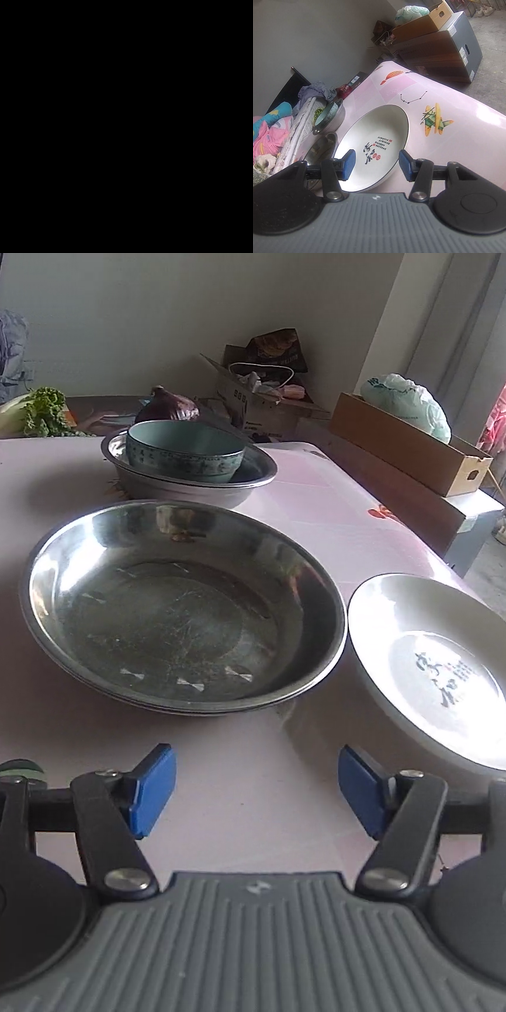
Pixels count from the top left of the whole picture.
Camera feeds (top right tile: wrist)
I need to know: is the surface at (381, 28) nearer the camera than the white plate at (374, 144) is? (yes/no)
No.
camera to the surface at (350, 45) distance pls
1.75 m.
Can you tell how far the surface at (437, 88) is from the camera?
0.29 m.
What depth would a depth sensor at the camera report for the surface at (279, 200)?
0.04 m.
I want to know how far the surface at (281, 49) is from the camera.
1.50 m.
